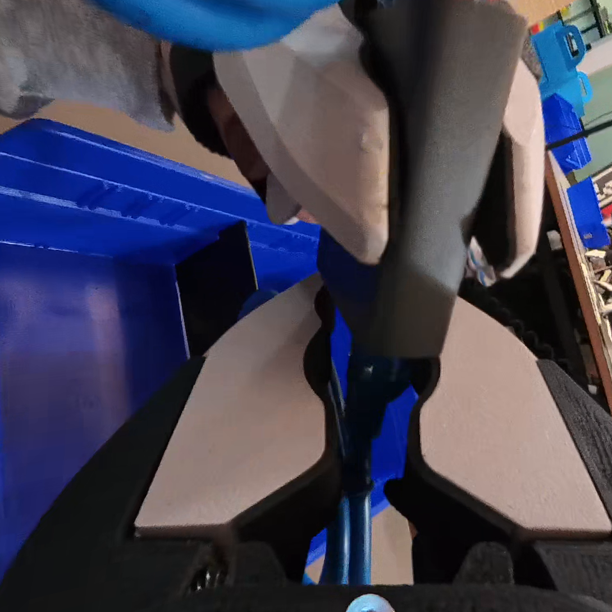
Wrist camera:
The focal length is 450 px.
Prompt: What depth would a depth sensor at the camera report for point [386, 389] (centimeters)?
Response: approx. 9.9 cm

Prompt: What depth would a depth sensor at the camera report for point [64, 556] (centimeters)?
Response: approx. 6.5 cm

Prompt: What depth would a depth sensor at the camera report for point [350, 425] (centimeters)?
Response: approx. 10.8 cm

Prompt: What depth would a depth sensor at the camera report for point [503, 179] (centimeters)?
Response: approx. 7.5 cm

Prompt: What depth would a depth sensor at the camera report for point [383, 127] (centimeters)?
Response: approx. 6.6 cm

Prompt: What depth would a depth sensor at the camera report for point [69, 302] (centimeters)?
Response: approx. 28.9 cm

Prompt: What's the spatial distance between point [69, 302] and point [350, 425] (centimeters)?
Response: approx. 23.3 cm

